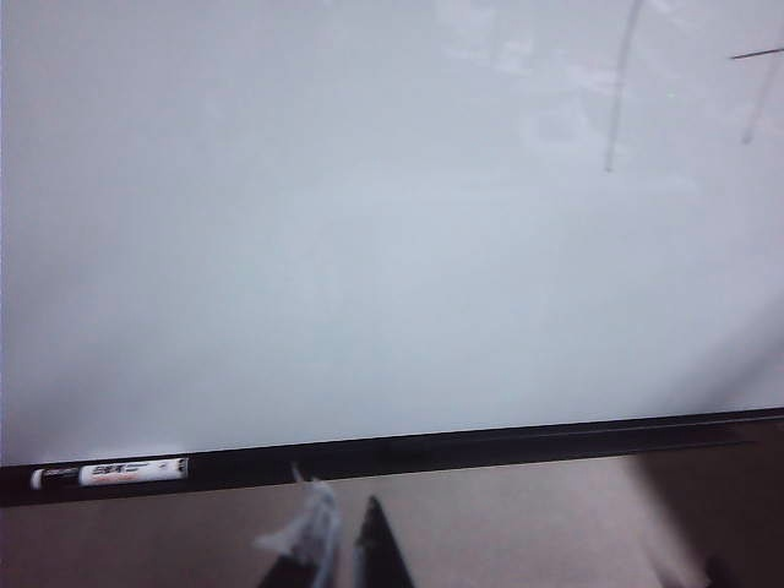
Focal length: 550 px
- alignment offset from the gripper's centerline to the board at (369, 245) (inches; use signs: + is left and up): (+0.6, -2.9)
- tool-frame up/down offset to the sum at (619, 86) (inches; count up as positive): +0.9
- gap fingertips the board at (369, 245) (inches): 11.4
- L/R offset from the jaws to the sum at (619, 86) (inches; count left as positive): -5.6
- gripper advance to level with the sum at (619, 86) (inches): 12.2
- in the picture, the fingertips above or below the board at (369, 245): below
